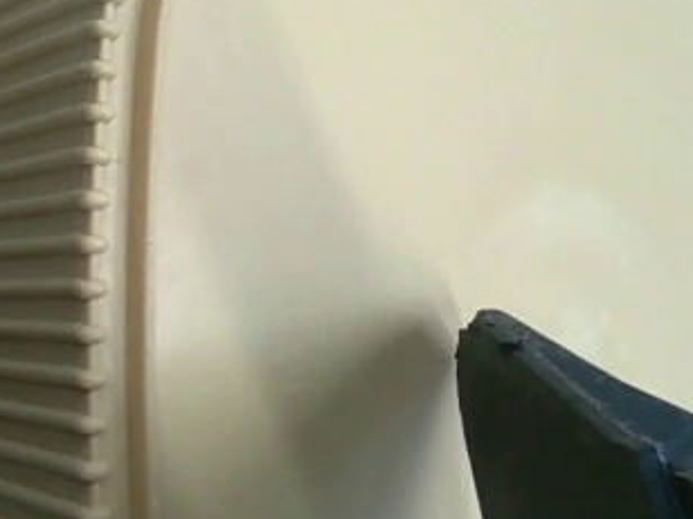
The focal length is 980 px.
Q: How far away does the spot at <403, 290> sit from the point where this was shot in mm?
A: 148 mm
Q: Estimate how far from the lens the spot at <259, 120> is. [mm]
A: 131 mm
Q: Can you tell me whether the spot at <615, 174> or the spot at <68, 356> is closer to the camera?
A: the spot at <68, 356>
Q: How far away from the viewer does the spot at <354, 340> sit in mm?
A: 141 mm
